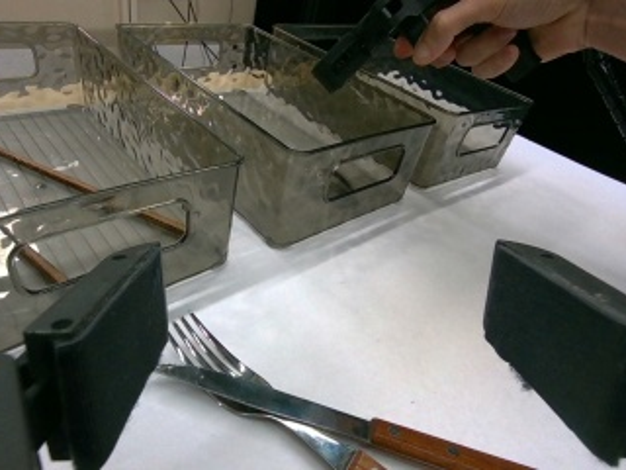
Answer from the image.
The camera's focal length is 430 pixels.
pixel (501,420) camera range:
22.5 cm
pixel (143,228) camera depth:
27.9 cm
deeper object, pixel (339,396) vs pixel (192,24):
Pixel (192,24)
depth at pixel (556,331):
7.7 cm
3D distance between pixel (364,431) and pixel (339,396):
2.6 cm
